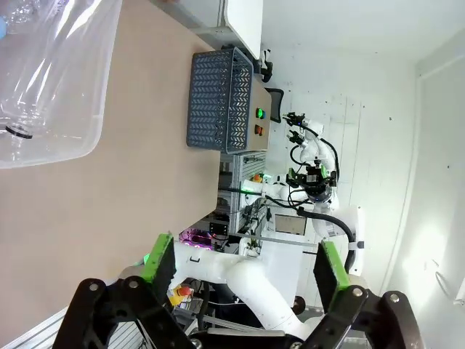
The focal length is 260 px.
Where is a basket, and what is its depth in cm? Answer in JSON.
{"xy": [221, 73], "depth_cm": 67.7}
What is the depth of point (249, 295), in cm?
75.7
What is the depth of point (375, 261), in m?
3.225
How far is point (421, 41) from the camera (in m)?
2.117
